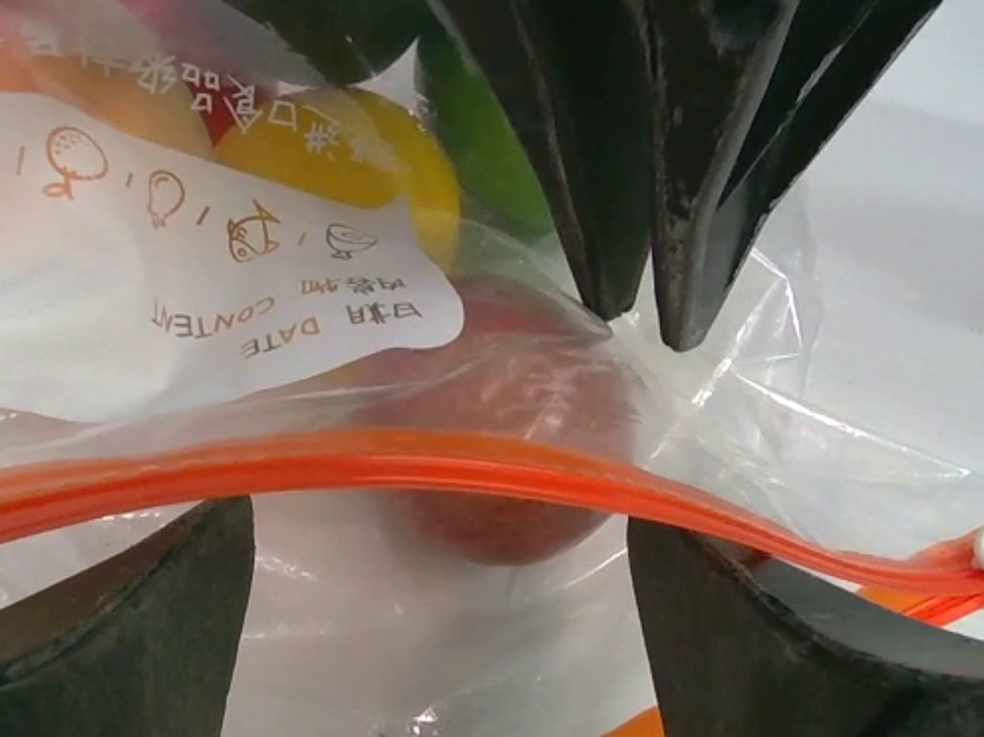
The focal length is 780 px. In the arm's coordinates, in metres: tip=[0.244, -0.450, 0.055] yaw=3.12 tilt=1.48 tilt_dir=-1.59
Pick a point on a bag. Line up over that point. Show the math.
Bag: at (156, 253)
Spot straight below the gripper: (444, 590)
Gap right in the picture ≈ -0.043 m
Gap up in the picture ≈ 0.018 m
Picture right, in the arm's axes = (cos(yaw), sin(yaw)) = (cos(3.12), sin(3.12)) = (-1.000, 0.022)
Picture up, in the arm's axes = (-sin(yaw), cos(yaw)) = (-0.022, -1.000)
Move = gap right × picture right + gap up × picture up = -0.043 × (-1.000, 0.022) + 0.018 × (-0.022, -1.000) = (0.043, -0.019) m
New position = tip + move = (0.244, -0.450) + (0.043, -0.019) = (0.287, -0.469) m
Length of the move = √(0.043² + (-0.019)²) = 0.047 m
Lined up already (within 0.02 m)? 0.047 ≥ 0.02, so no
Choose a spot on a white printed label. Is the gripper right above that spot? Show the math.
White printed label: at (14, 253)
Spot straight below the gripper: (444, 590)
Gap right in the picture ≈ -0.061 m
Gap up in the picture ≈ 0.014 m
Picture right, in the arm's axes = (cos(yaw), sin(yaw)) = (cos(3.12), sin(3.12)) = (-1.000, 0.022)
Picture up, in the arm's axes = (-sin(yaw), cos(yaw)) = (-0.022, -1.000)
Move = gap right × picture right + gap up × picture up = -0.061 × (-1.000, 0.022) + 0.014 × (-0.022, -1.000) = (0.061, -0.015) m
New position = tip + move = (0.244, -0.450) + (0.061, -0.015) = (0.305, -0.465) m
Length of the move = √(0.061² + (-0.015)²) = 0.063 m
Lined up (within 0.02 m)? 0.063 ≥ 0.02, so no
